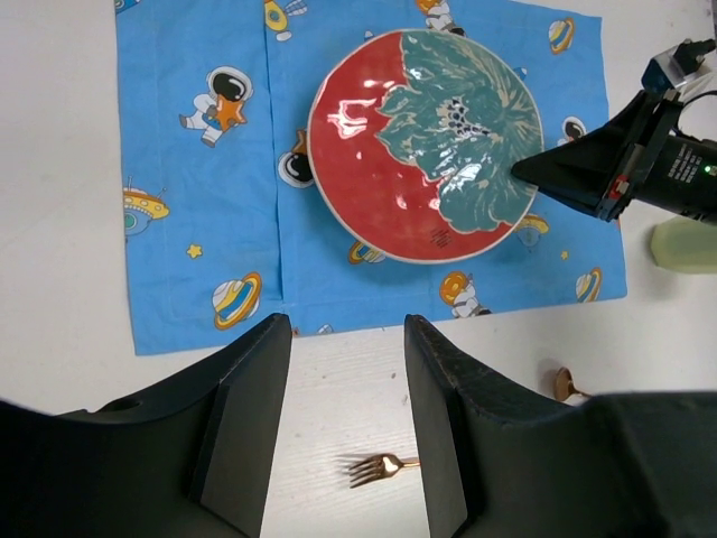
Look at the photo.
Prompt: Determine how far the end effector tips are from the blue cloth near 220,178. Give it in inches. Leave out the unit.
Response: 11.0

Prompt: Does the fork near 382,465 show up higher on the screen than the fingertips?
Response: no

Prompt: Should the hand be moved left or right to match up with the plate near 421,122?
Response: right

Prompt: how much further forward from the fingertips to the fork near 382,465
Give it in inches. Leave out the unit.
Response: 1.6

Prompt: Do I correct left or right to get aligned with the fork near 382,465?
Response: right

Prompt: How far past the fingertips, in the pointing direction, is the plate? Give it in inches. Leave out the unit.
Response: 11.0

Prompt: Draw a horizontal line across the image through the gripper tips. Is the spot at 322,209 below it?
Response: no

